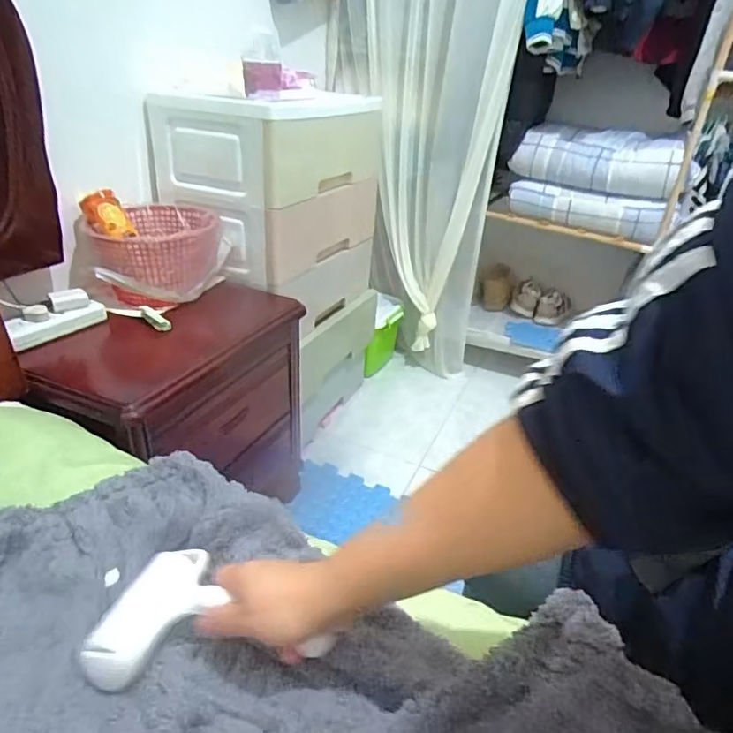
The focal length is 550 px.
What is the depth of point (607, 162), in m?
1.407
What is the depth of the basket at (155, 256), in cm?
98.3
